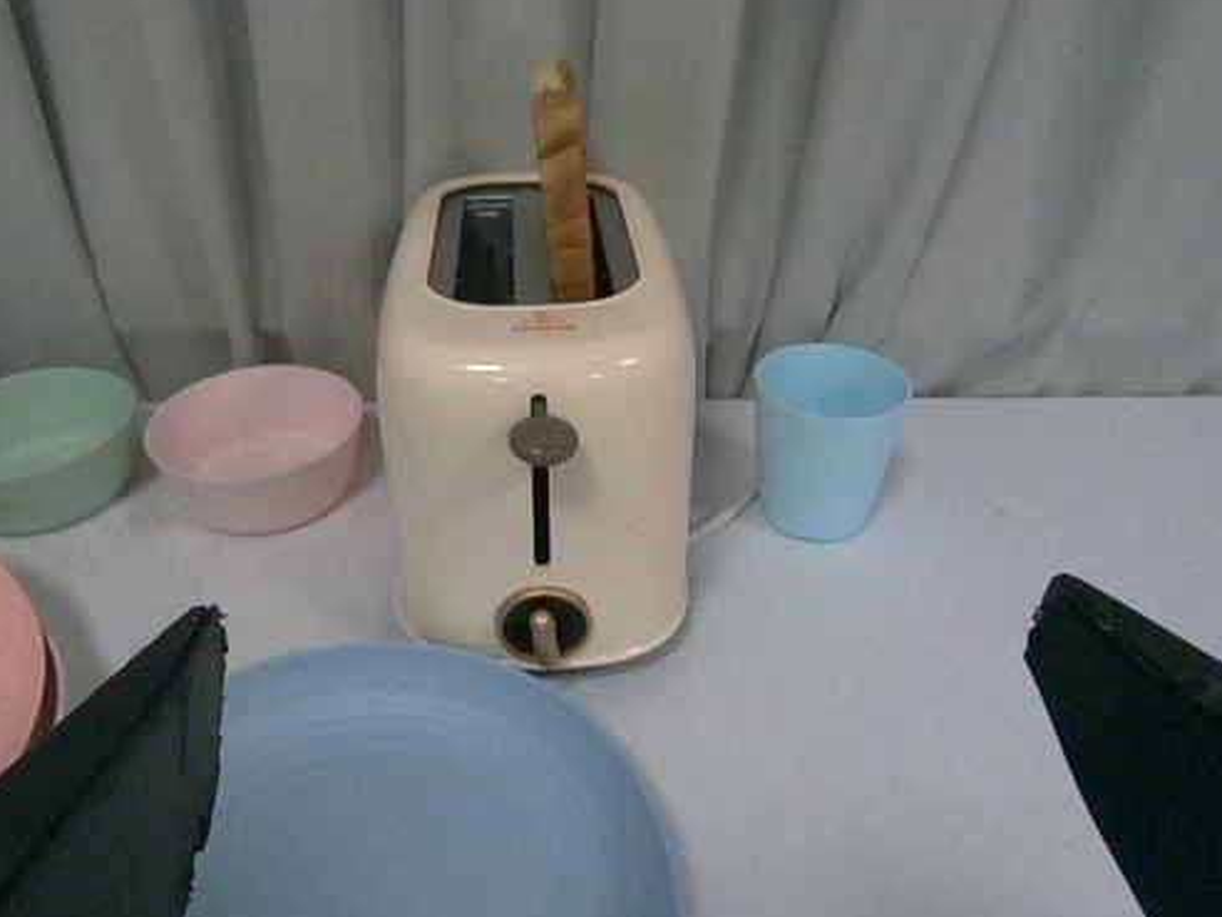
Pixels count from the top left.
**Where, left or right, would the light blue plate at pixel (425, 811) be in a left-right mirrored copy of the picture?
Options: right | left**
right

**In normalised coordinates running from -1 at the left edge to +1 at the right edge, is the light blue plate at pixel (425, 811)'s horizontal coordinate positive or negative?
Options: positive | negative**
negative

